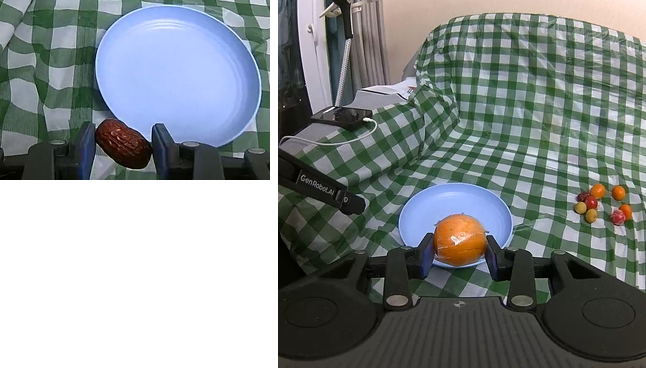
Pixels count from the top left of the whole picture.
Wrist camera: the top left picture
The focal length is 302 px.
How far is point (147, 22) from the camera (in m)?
0.387
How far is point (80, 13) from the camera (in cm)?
39.2
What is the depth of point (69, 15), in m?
0.387
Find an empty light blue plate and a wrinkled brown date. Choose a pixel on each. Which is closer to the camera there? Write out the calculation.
Empty light blue plate: pixel (177, 74), depth ≈ 35.4 cm
Wrinkled brown date: pixel (123, 148), depth ≈ 13.5 cm
Comparison: 13.5 < 35.4
Answer: wrinkled brown date
